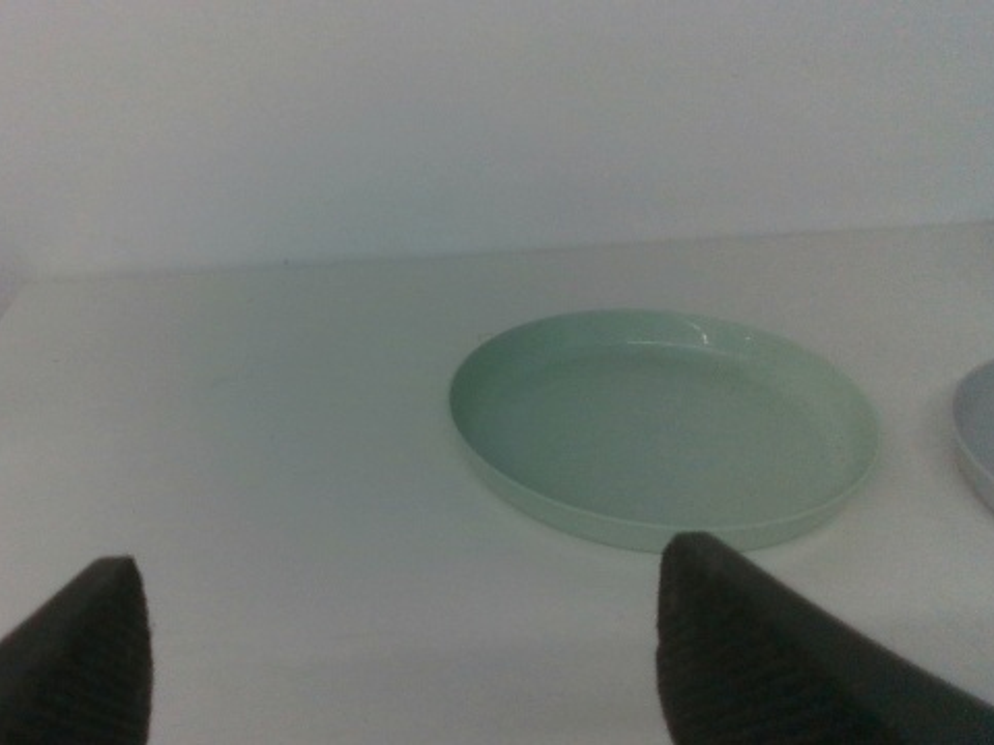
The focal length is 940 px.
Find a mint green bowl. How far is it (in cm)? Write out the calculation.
Pixel: (667, 423)
Opposite edges: (458, 430), (876, 430)
Apparent span = 876 − 458 = 418 px
True span ≈ 17.9 cm
Distance = focal length × true span / apparent span = 940 × 17.9 / 418 = 40.3 cm
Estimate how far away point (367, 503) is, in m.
0.40
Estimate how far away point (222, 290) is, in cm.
60.4
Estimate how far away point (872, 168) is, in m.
0.61
